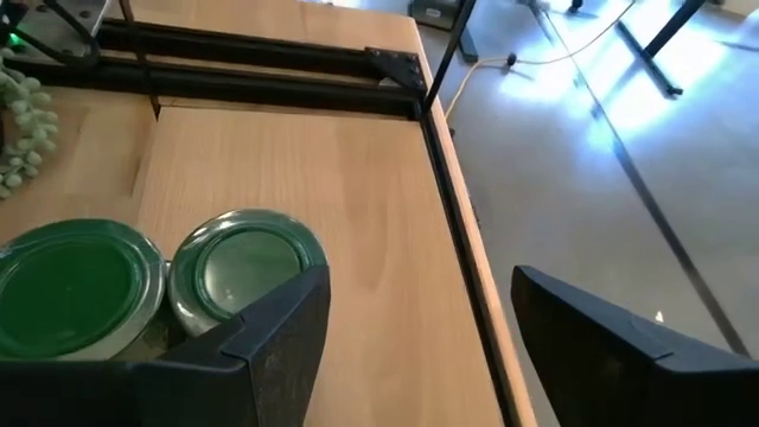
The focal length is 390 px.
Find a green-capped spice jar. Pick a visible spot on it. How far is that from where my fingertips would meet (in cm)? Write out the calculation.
Where the fingertips would meet: at (423, 279), depth ≈ 10.9 cm
Green-capped spice jar: at (252, 248), depth ≈ 11.6 cm
Forward = object depth − fingertip depth = 11.6 − 10.9 = 0.7 cm
Right of the fingertips ≈ -5.1 cm
Down from the fingertips ≈ -0.8 cm
Straight-line distance = √(forward² + right² + down²) = √(0.7² + (-5.1)² + (-0.8)²) = 5.2 cm
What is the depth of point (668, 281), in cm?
143.7
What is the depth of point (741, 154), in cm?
203.4
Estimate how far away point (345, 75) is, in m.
0.392
